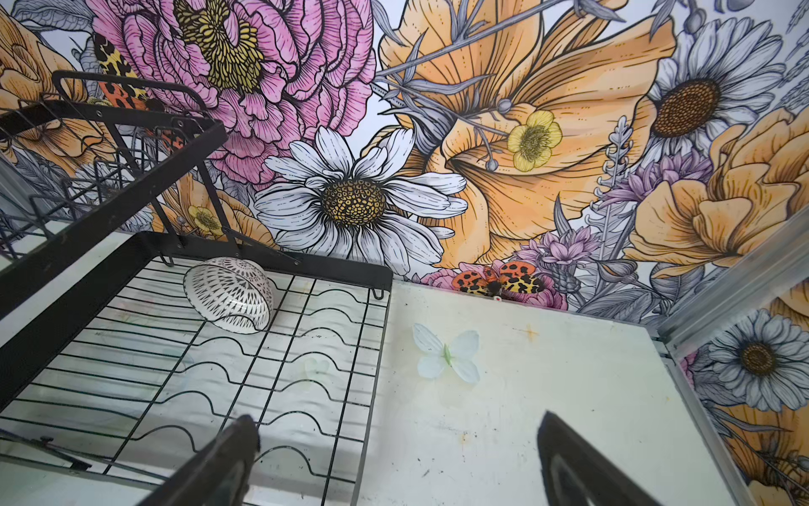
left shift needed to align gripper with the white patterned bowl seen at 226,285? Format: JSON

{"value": true}

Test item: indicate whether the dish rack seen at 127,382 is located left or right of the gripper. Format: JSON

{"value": "left"}

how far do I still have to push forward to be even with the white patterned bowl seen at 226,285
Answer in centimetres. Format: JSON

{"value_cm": 29.7}

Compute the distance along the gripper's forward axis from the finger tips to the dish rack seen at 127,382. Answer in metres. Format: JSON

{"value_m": 0.189}

